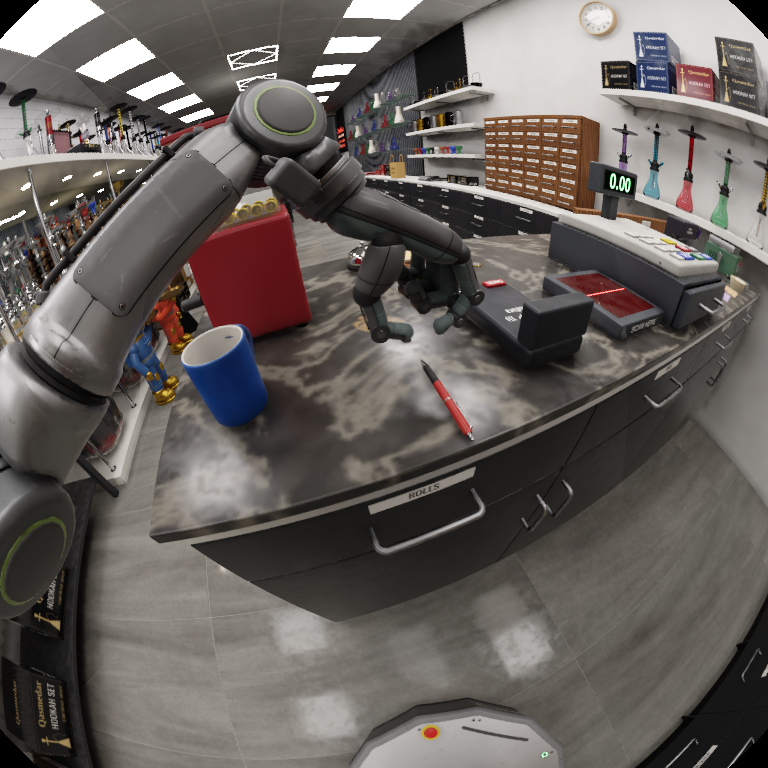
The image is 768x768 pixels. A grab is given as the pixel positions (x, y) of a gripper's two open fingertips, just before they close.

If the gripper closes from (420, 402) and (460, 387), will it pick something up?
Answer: Yes

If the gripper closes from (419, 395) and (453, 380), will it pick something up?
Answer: Yes

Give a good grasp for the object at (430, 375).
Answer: [[431, 401], [456, 393]]

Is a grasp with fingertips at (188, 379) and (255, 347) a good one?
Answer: Yes

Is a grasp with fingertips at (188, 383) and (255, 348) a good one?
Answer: Yes

